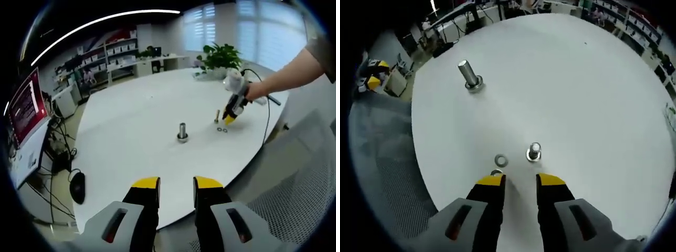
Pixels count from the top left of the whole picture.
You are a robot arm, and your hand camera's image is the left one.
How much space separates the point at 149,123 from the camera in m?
0.457

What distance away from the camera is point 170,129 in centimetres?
42.3

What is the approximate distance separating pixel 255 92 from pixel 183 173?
13.37 inches

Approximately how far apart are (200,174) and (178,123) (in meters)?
0.232

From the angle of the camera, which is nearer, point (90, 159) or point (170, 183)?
point (170, 183)

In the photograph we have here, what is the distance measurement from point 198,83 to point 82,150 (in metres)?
0.859

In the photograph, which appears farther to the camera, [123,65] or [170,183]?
[123,65]

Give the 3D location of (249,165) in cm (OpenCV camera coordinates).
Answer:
(23.5, 11.9, 28.1)

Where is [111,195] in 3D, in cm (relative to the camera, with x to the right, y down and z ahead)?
(-17.8, 18.5, 22.9)

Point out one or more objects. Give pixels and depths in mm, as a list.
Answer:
- large stud (182, 131): 350 mm
- small stud (217, 116): 431 mm

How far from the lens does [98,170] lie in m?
0.284

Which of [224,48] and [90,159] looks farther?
[224,48]

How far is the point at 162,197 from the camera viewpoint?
0.235m

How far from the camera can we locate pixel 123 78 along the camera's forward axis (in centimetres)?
392.2

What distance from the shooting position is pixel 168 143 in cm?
37.0

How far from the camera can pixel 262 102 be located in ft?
1.829

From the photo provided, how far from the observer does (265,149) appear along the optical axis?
317 millimetres

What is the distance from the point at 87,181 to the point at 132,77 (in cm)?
454.2
